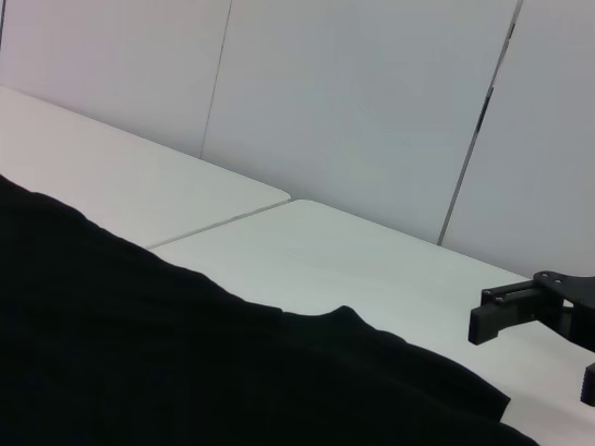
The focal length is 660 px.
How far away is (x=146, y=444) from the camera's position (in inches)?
14.19

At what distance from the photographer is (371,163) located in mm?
884

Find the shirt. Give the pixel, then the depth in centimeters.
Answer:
(130,371), 41.9 centimeters

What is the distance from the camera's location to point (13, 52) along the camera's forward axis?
1064 mm

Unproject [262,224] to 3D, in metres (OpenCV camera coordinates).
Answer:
(-0.041, 0.001, 0.767)

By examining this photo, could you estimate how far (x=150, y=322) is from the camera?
48.0 cm

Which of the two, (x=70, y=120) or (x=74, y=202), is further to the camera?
(x=70, y=120)

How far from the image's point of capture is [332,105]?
88.9cm

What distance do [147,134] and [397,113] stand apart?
1.267 feet

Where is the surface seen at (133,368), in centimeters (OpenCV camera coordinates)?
(-10.4, 9.2, 42.3)

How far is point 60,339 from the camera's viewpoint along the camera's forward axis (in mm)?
434

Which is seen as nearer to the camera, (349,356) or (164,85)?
(349,356)

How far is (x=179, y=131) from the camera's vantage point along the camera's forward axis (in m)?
0.99

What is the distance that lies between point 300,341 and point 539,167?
452 millimetres

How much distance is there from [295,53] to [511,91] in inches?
11.21

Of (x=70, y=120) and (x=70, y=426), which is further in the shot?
(x=70, y=120)

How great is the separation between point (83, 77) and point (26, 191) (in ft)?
1.39

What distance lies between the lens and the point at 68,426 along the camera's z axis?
35.9 cm
